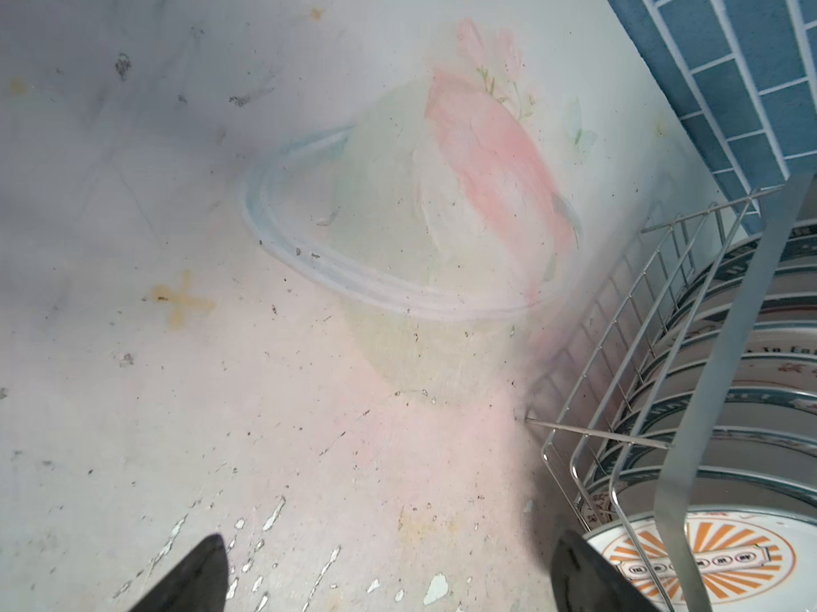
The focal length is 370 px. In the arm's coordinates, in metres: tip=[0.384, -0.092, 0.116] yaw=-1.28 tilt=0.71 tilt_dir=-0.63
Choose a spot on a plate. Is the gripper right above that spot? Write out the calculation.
Plate: at (789, 576)
Where the gripper would land: (259, 434)
Offset right in the image ≈ 0.277 m
Offset up in the image ≈ -0.096 m
Image right, in the arm's axes = (cos(yaw), sin(yaw)) = (cos(-1.28), sin(-1.28)) = (0.287, -0.958)
Image up, in the arm's axes = (-sin(yaw), cos(yaw)) = (0.958, 0.287)
Move = offset right · image right + offset up · image up = 0.277 · (0.287, -0.958) + (-0.096) · (0.958, 0.287) = (-0.012, -0.293) m
Goal = tip + move = (0.384, -0.092) + (-0.012, -0.293) = (0.372, -0.385) m
Length of the move = √((-0.012)² + (-0.293)²) = 0.293 m
Lined up (within 0.02 m)? 0.293 ≥ 0.02, so no
